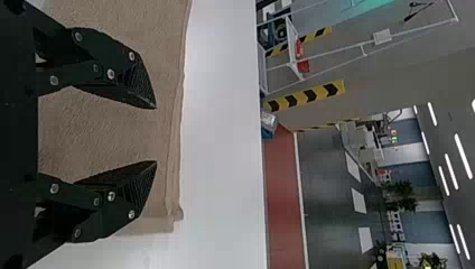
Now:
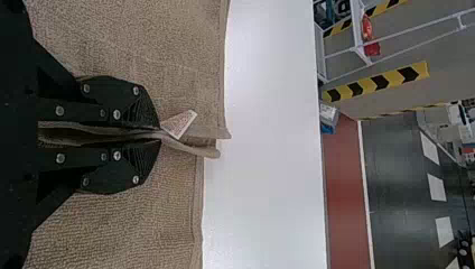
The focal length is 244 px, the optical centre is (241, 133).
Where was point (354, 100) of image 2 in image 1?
[290, 110]
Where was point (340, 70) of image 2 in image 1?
[278, 83]
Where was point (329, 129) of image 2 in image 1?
[269, 134]
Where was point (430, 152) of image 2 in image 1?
[353, 171]
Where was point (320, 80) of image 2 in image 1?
[262, 92]
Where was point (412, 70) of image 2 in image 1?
[334, 86]
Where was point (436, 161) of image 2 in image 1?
[358, 179]
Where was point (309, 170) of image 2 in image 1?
[250, 91]
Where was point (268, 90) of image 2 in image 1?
[223, 27]
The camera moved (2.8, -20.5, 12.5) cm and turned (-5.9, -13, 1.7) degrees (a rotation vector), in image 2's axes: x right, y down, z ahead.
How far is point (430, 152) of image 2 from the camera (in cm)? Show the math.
Same point in image 1: (353, 171)
Lens distortion: small
With the camera's turn undone = (353, 171) rotated by (5.9, 13, -1.7) degrees = (428, 144)
Shift in y = 144 − 152 = -8 px, too small to triangulate
Depth by eye ≈ 615.9 cm
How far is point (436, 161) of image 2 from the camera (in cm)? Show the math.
Same point in image 1: (358, 179)
Lens distortion: small
With the camera's turn undone = (358, 179) rotated by (5.9, 13, -1.7) degrees = (435, 153)
Shift in y = 153 − 161 = -8 px, too small to triangulate
Depth by eye ≈ 647.1 cm
